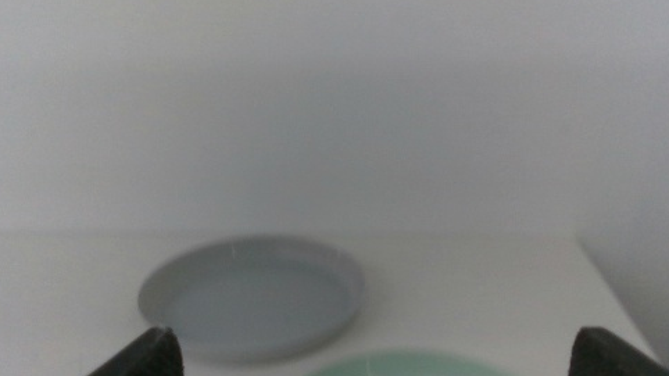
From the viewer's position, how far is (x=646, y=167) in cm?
63.2

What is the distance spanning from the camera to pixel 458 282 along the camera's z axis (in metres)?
0.584

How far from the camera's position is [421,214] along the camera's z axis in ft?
2.142

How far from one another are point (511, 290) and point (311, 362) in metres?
0.208

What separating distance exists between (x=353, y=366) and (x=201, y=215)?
0.292 m

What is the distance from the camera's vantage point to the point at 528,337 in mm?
491

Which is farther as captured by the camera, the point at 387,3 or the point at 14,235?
the point at 14,235

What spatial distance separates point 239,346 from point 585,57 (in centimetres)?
41.4

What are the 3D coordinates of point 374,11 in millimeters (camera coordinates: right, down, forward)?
(37, -164, 593)

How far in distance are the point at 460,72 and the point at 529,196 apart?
0.147 metres

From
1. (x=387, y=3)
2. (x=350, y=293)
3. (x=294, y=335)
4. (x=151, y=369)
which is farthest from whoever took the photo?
(x=387, y=3)

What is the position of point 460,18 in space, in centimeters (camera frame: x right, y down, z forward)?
(11.7, -15.8, 59.4)

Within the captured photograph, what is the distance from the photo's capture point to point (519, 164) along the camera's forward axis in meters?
0.634

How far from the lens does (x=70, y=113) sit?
0.627 meters

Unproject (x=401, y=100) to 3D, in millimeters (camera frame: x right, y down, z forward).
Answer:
(66, -85, 618)

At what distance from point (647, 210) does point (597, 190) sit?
0.057 meters

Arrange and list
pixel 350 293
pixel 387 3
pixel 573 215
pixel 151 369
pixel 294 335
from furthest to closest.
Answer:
pixel 573 215, pixel 387 3, pixel 350 293, pixel 294 335, pixel 151 369

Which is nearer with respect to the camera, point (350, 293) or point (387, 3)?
point (350, 293)

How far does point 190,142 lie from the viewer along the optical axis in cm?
63.4

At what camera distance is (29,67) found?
61.4cm

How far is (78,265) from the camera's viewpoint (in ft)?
2.046

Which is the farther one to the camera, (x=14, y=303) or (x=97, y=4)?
(x=97, y=4)

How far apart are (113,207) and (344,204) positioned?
0.242 metres
